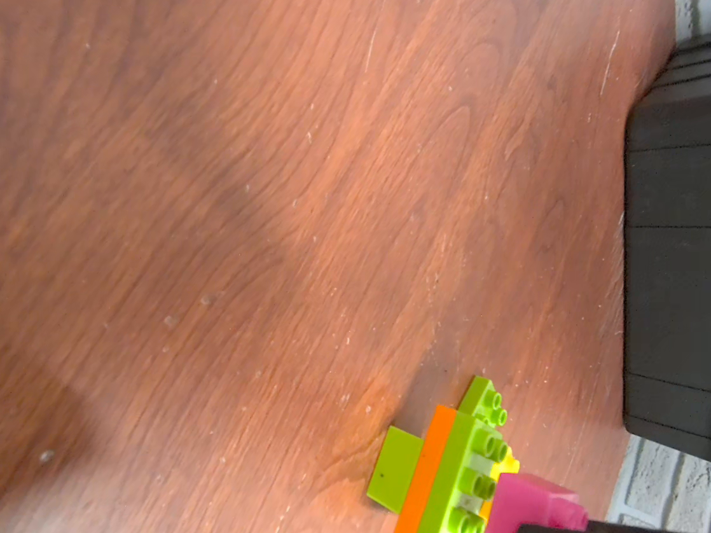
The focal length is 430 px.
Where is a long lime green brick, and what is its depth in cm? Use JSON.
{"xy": [462, 488], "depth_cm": 17.7}
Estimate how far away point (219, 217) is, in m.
0.127
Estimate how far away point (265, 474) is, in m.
0.153
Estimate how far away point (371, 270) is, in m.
0.175
